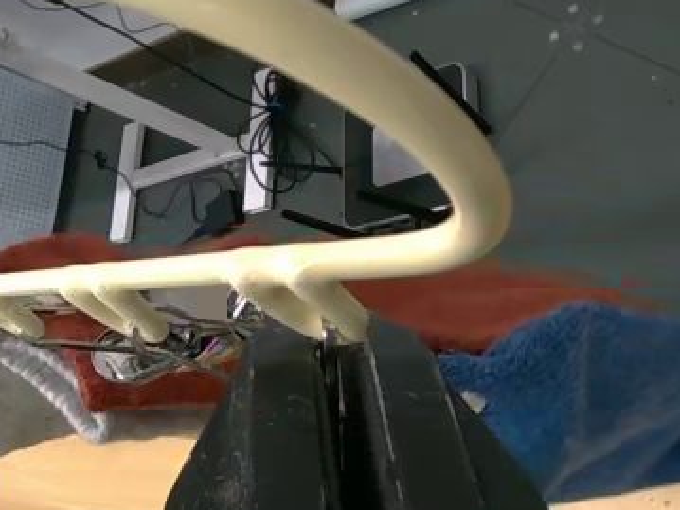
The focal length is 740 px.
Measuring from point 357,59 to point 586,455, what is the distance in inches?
3.75

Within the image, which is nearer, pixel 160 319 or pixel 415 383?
pixel 415 383

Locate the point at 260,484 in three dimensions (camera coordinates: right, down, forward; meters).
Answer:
(-0.007, 0.020, 0.065)

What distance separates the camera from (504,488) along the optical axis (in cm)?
6.9

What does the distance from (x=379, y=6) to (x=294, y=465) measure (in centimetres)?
127.2

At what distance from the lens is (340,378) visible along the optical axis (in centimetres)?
8.3

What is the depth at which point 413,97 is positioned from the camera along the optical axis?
0.07 meters

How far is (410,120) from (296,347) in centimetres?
3.0

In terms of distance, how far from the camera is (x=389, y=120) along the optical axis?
65 mm

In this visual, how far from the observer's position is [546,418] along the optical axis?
0.12m

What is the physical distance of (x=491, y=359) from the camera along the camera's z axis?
121 millimetres

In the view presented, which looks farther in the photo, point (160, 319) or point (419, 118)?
point (160, 319)

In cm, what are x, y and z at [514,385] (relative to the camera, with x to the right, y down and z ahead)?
(2.7, 2.1, 12.0)

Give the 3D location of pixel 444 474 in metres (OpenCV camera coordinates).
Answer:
(0.009, 0.020, 0.067)

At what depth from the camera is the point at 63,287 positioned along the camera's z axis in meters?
0.10

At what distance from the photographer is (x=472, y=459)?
7.0 cm

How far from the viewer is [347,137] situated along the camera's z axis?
115.9cm

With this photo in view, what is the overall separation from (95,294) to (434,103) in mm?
54

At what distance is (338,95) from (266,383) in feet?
0.10
